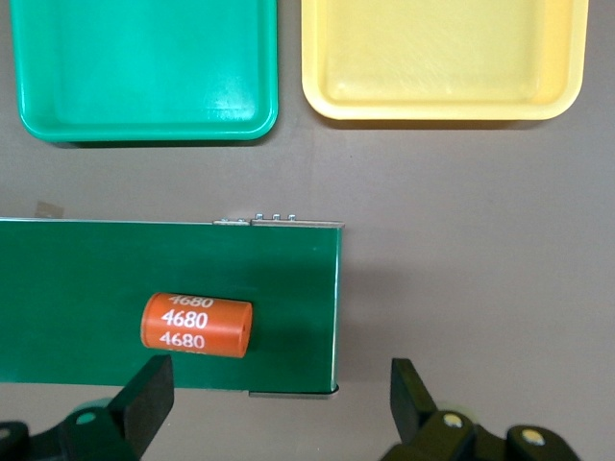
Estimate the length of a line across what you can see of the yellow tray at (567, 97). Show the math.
True size: about 26.5 cm
Opposite edges: (302, 60), (583, 60)
Apparent size = 583 - 302 = 281 px
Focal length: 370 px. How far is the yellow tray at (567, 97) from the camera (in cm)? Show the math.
Depth = focal length * true size / apparent size = 370 * 26.5 / 281 = 34.9 cm
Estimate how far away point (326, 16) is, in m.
0.37
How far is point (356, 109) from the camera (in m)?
0.35
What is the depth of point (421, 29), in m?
0.37
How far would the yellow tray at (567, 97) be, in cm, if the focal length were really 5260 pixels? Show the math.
Depth = focal length * true size / apparent size = 5260 * 26.5 / 281 = 496.0 cm
